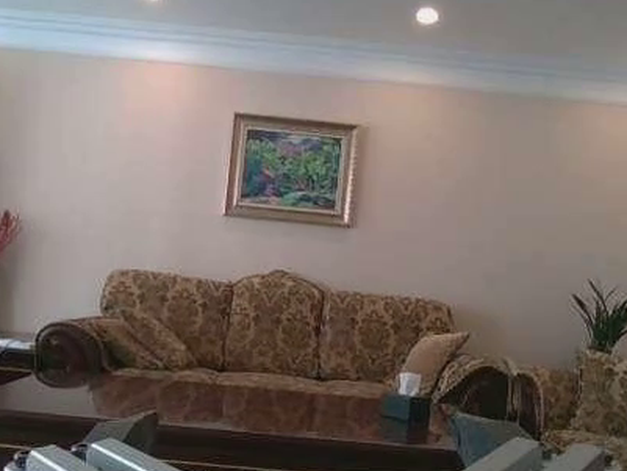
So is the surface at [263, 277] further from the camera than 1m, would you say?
yes
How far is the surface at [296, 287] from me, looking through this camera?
About 3.59m.
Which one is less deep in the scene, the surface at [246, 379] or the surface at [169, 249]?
It looks like the surface at [246, 379] is nearer.
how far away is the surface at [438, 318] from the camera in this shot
Depth: 3.55m.
